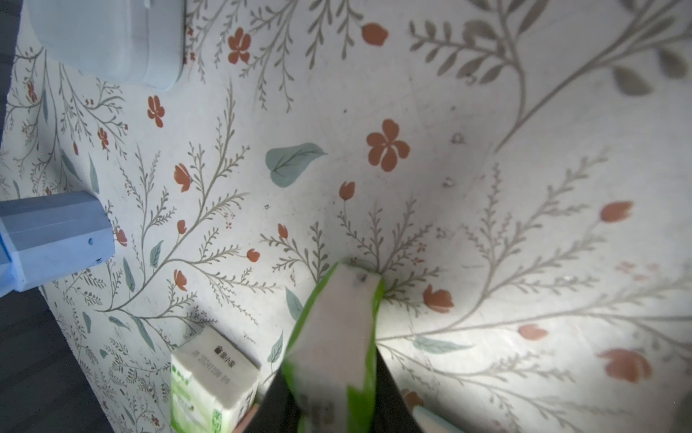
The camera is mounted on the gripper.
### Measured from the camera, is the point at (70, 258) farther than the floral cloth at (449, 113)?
Yes

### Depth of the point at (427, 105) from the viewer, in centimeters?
8.7cm

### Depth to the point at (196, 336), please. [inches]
6.7in

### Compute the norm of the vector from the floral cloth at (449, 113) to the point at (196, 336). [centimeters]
19.6cm

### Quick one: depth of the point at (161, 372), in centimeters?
24.2cm

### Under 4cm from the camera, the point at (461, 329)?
No

